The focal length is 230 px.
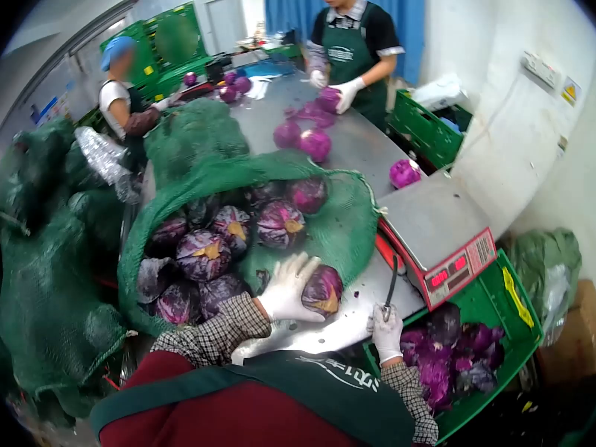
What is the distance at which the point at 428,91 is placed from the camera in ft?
3.774

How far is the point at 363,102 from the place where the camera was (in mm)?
1027

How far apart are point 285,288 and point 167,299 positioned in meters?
0.281

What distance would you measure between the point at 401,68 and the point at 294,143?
5.002ft

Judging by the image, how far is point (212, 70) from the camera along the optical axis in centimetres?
147.0

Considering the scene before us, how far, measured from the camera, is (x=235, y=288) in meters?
0.478

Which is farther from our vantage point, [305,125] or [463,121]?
[463,121]

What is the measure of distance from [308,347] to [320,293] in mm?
162

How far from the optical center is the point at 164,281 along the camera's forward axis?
1.507 ft

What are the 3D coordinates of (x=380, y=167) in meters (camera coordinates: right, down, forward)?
(0.450, -0.309, 1.162)

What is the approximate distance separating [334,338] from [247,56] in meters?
1.899

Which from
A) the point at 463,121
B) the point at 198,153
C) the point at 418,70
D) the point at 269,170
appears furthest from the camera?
the point at 418,70

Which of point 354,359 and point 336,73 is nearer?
point 354,359

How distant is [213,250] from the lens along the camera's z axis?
0.458 metres

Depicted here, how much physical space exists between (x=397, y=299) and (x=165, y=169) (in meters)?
0.800

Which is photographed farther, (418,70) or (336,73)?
(418,70)

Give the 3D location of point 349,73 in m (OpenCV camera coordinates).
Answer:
(0.262, -0.785, 0.985)

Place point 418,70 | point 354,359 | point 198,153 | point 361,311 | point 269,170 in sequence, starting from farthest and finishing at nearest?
point 418,70 > point 198,153 > point 269,170 > point 361,311 > point 354,359

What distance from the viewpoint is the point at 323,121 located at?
0.973 m

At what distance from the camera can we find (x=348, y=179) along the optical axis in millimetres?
534

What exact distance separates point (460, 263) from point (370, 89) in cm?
99.4

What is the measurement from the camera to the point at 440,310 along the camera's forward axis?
0.541m

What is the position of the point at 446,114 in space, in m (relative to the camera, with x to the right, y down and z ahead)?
(1.146, -0.851, 1.346)
